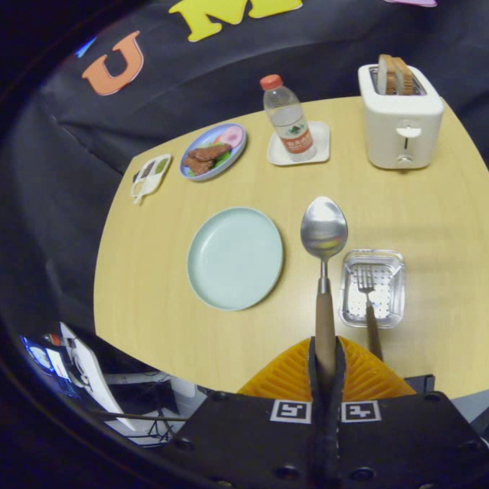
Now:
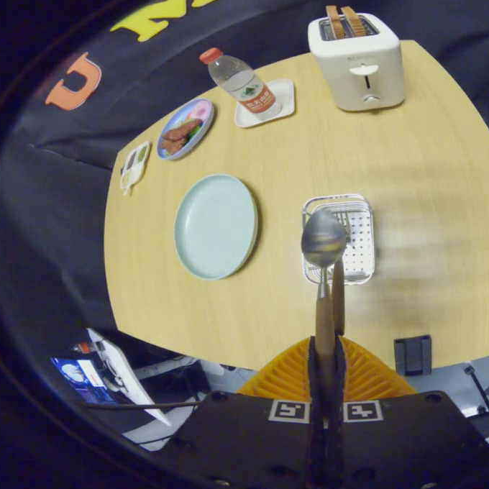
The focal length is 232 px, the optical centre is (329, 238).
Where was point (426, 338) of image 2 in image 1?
[430, 376]
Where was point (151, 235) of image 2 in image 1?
[158, 252]
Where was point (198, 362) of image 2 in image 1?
[169, 381]
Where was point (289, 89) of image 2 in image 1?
[325, 134]
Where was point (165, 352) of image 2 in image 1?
[136, 365]
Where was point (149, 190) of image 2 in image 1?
[163, 206]
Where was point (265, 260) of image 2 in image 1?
[283, 300]
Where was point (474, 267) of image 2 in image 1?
[475, 317]
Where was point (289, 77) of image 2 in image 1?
[325, 120]
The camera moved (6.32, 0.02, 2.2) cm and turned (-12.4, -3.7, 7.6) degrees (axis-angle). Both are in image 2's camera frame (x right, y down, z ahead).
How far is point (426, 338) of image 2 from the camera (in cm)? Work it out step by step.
Same point in image 1: (430, 376)
Lens distortion: too large to triangulate
Depth ≈ 28.0 cm
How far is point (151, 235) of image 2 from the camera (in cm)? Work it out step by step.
Same point in image 1: (158, 252)
Lens distortion: too large to triangulate
Depth ≈ 44.2 cm
